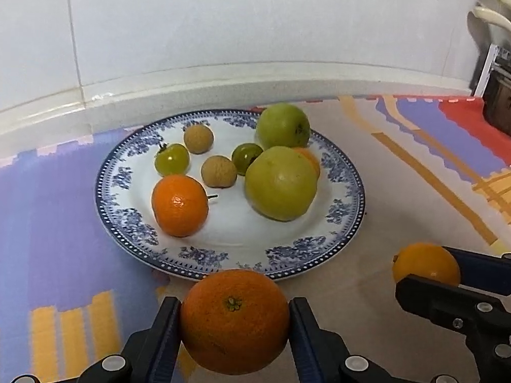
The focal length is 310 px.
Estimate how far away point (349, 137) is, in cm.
32.7
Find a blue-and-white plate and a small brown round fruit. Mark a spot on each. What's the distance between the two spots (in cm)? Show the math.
Blue-and-white plate: pixel (236, 237), depth ≈ 21.1 cm
Small brown round fruit: pixel (219, 173), depth ≈ 23.7 cm
Offset across the image ≈ 5.0 cm
Depth offset = 23.7 − 21.1 = 2.6 cm
Straight-line distance = √(offset across the image² + depth offset²) = √(5.0² + 2.6²) = 5.6 cm
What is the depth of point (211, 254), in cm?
19.2
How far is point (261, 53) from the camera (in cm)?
31.5
